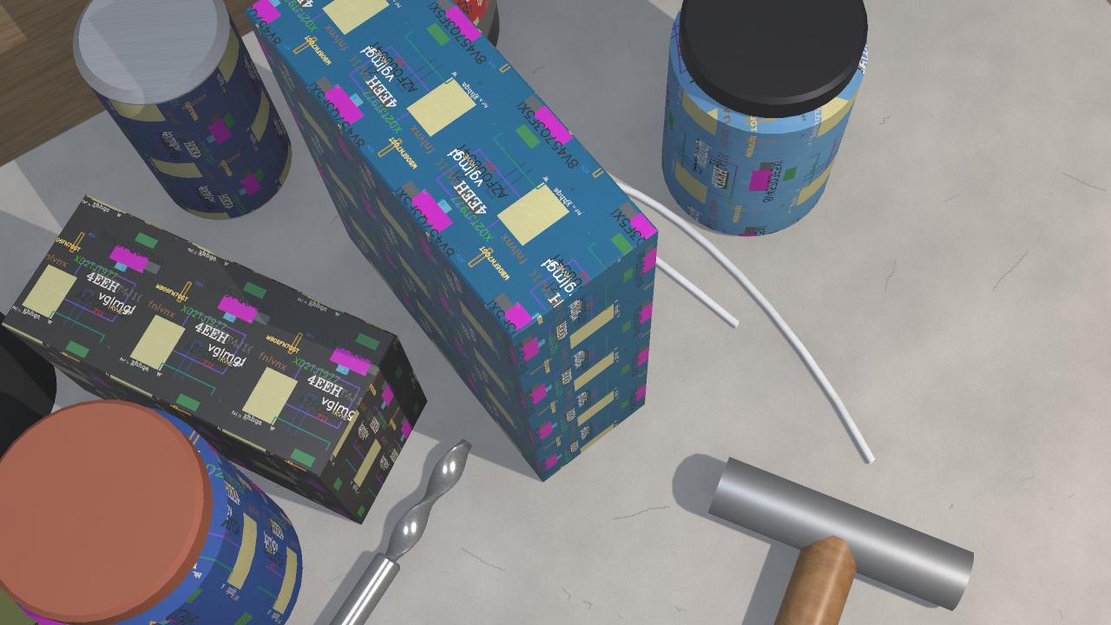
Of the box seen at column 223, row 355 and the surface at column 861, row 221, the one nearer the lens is the box seen at column 223, row 355.
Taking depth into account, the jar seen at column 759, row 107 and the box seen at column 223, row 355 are 23.4 cm apart.
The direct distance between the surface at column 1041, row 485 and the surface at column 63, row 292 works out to 42.9 cm.
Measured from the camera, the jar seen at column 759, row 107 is 52.0 cm away.
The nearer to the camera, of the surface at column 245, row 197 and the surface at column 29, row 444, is the surface at column 29, row 444.
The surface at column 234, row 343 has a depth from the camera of 52.6 cm.
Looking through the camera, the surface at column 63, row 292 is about 53.7 cm away.
